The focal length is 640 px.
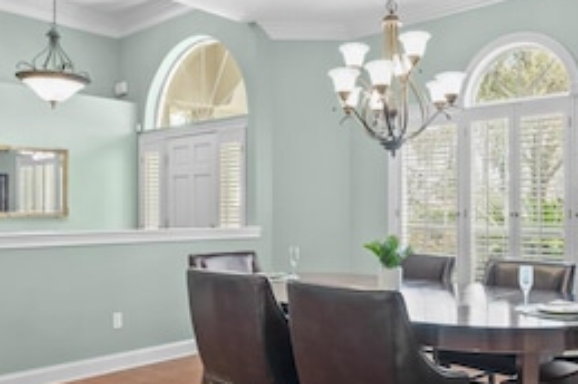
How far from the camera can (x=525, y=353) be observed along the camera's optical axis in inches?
95.4

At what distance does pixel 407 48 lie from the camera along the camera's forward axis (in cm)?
322

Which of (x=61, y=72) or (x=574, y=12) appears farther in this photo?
(x=61, y=72)

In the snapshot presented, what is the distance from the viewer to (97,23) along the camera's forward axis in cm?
756

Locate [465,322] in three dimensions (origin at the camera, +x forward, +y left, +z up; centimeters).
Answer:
(251, -71, -53)

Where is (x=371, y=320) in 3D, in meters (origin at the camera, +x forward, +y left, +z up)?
(2.40, -0.32, -0.49)

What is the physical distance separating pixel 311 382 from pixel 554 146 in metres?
2.86

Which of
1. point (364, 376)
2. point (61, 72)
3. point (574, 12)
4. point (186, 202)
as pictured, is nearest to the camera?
point (364, 376)

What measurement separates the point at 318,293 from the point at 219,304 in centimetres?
73

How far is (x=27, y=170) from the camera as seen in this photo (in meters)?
6.76

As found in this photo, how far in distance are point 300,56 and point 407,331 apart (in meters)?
4.06

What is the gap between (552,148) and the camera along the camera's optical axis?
15.0 ft

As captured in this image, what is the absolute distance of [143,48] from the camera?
7467 mm

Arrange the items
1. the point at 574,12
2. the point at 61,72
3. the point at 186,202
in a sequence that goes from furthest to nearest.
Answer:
1. the point at 186,202
2. the point at 61,72
3. the point at 574,12

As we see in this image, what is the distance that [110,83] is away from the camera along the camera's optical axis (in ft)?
25.6

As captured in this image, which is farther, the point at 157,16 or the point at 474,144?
the point at 157,16

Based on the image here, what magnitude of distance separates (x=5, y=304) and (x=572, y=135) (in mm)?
4049

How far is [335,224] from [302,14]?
1.93 metres

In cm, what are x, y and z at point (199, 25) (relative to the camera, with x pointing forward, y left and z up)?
(666, 89, 170)

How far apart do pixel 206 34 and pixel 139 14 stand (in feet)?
3.79

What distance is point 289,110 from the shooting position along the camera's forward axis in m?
5.97

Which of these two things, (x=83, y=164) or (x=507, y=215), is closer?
(x=507, y=215)

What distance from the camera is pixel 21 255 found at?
14.5 feet
